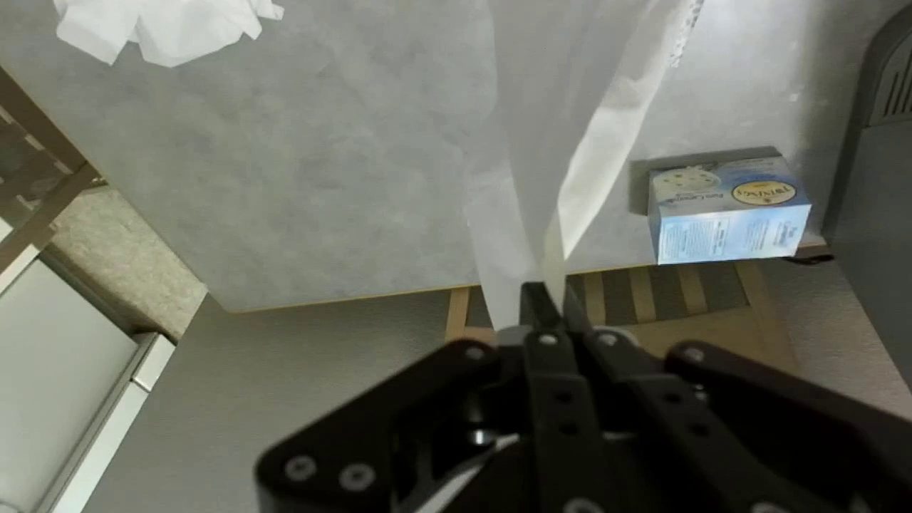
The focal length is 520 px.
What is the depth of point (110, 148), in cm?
64.9
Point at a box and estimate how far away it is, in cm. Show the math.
Pixel: (729, 207)
Edge pixels: (726, 162), (733, 259)
Size in the image = √((733 - 726)² + (259 - 162)²) = 97 px
Actual size ≈ 10.0 cm
Distance from the camera = focal length · actual size / size in the image = 520 · 10.0 / 97 = 53.6 cm
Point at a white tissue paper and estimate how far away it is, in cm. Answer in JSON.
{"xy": [182, 29], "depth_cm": 49.8}
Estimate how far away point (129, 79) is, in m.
0.574
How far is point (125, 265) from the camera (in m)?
2.207
